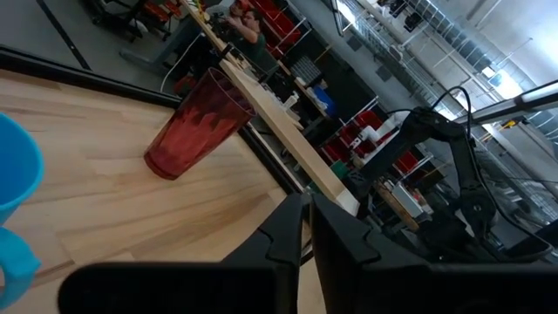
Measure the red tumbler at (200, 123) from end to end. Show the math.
Physical size ≈ 17.1 cm
Opposite edges: (153, 170), (236, 88)
Apparent size = √((236 − 153)² + (170 − 88)²) = 117 px
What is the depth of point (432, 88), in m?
4.159
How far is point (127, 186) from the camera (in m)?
0.348
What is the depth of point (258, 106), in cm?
54.2
